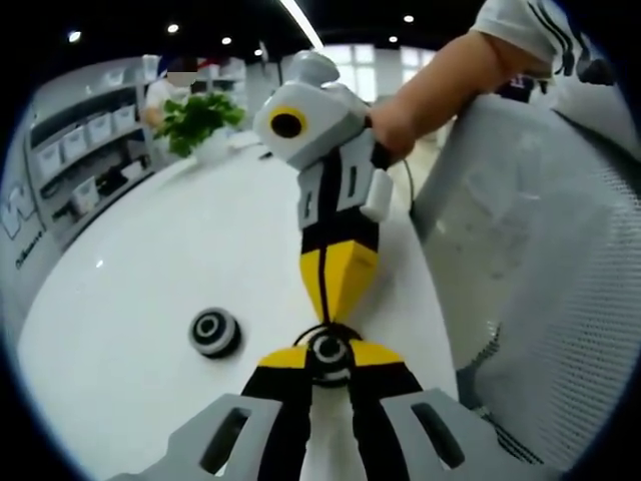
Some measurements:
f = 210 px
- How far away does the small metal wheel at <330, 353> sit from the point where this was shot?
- Approximately 121 mm.
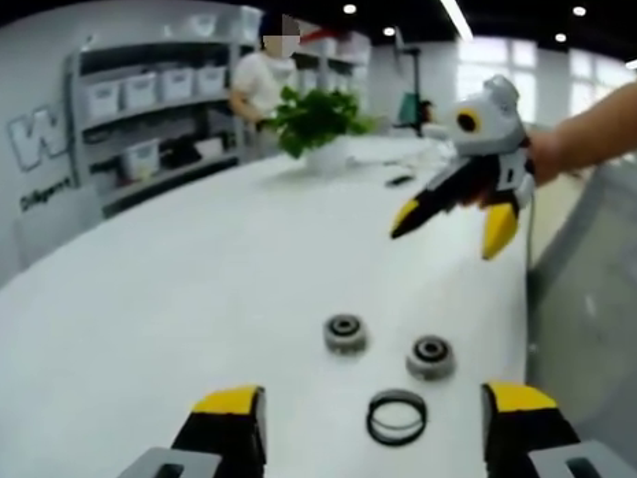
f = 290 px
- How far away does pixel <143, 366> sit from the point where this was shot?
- Approximately 256 mm.
